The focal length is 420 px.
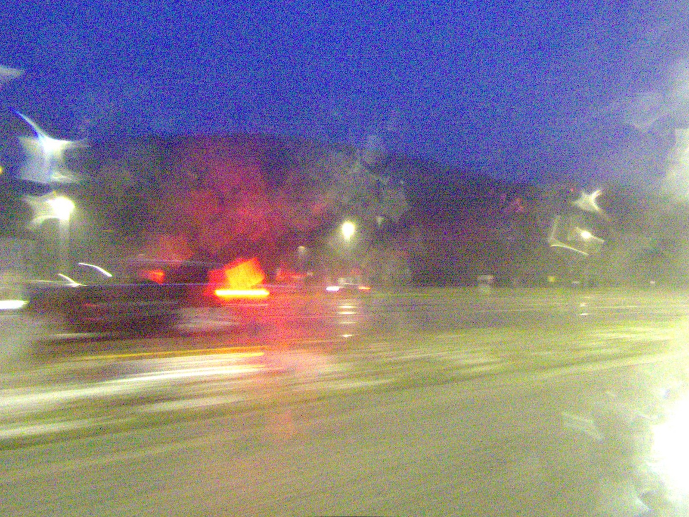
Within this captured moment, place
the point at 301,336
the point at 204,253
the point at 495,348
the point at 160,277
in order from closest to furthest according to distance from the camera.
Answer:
the point at 495,348 → the point at 301,336 → the point at 160,277 → the point at 204,253

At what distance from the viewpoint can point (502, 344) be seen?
23.4 feet

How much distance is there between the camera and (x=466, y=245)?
6369 cm

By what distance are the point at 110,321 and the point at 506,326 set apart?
25.3 feet

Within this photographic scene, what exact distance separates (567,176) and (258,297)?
31.1 m

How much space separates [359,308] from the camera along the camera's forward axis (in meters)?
13.5

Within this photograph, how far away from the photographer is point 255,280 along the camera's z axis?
28.8ft

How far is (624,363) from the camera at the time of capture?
21.6 ft

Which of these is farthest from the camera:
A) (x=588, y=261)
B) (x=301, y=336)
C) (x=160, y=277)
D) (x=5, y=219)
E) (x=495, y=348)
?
(x=588, y=261)

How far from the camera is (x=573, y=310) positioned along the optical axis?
1382cm

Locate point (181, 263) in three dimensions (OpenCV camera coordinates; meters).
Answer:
(-3.16, 0.09, 8.27)

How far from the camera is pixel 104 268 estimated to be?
24.9 feet

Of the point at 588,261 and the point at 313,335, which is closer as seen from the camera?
the point at 313,335

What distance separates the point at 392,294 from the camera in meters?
19.8

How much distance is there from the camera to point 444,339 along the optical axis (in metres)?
7.56

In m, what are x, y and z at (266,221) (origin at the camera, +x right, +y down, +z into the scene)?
(-1.61, -0.73, 8.76)

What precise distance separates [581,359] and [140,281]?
7.63m

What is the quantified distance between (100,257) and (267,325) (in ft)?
11.3

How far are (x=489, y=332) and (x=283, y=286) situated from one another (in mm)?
12653

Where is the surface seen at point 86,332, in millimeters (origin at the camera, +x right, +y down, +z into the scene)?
(-4365, 1206, 7233)

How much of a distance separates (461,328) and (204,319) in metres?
5.14

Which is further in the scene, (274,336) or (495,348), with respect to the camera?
(274,336)

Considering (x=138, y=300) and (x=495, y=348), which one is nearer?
(x=495, y=348)
